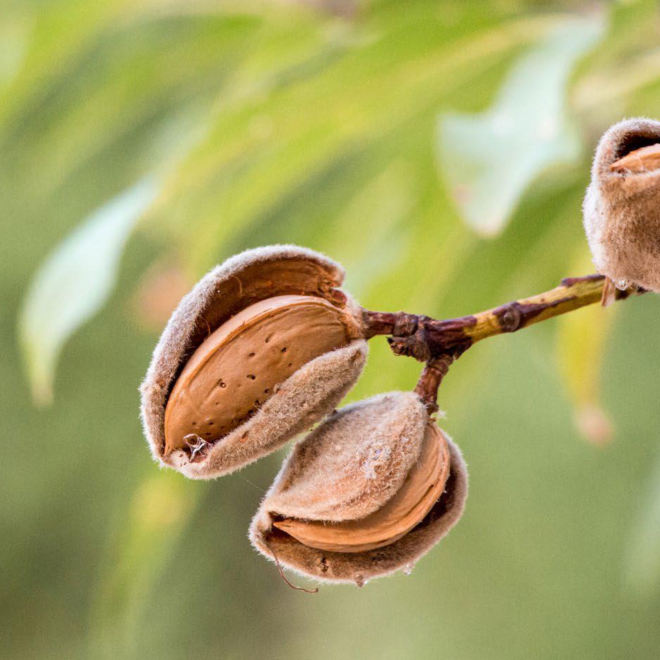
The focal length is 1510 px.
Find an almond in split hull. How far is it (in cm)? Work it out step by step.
Location: (249, 364)
Endpoints: (165, 429), (329, 302)
Span in the image = √((329 - 165)² + (429 - 302)²) = 207 px
Real span ≈ 2.7 cm
Distance from the camera = focal length · real span / span in the image = 1510 · 2.7 / 207 = 19.7 cm
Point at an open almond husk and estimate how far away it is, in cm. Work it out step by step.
Location: (251, 361)
Endpoints: (157, 459), (339, 267)
Span in the image = √((339 - 157)² + (459 - 267)²) = 265 px
Real span ≈ 3.4 cm
Distance from the camera = focal length · real span / span in the image = 1510 · 3.4 / 265 = 19.4 cm
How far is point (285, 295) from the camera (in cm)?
20.1
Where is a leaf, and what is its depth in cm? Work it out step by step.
Location: (77, 283)
Endpoints: (31, 392), (145, 178)
Span in the image = √((145 - 31)² + (392 - 178)²) = 242 px
Real span ≈ 4.6 cm
Distance from the camera = focal length · real span / span in the image = 1510 · 4.6 / 242 = 28.7 cm
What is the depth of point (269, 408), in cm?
19.4
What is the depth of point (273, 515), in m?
0.195
